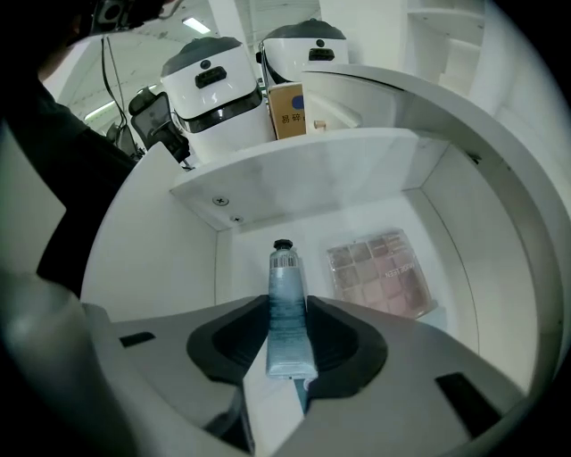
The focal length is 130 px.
how far away is the open drawer seen at <268, 193> from the camera in this shot
In cm, please.
around 12.0 cm
Need depth of the palette seen at <382, 274> from the camera. In cm, please.
around 10.7 cm
Which is at a greater distance from the camera, the tube seen at <286, 286> or the spot at pixel <349, 117>?
the spot at pixel <349, 117>
what depth is the spot at pixel <393, 258> at
In cm, please.
around 11.1 cm
How far into the scene is the spot at pixel <279, 154>, counting from the camera (cm)?
around 9.3 cm
Give an estimate of the distance between the tube seen at <286, 286> and the open drawer seen at <268, 193>. In cm, please.
around 8.5 cm
